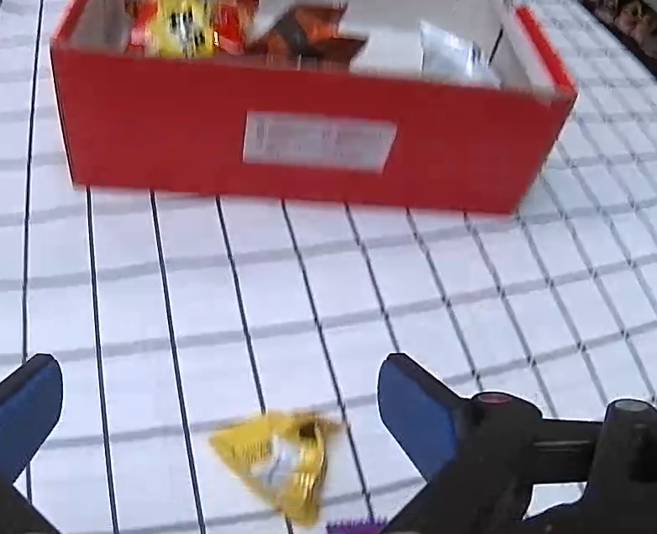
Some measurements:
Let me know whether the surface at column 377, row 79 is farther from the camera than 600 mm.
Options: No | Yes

No

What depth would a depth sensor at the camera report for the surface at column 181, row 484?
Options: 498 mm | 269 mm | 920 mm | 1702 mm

269 mm

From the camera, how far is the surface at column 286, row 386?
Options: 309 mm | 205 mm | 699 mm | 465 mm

309 mm

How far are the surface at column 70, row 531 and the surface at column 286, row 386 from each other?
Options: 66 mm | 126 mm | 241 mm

126 mm

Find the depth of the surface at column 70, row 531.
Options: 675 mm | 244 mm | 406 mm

244 mm

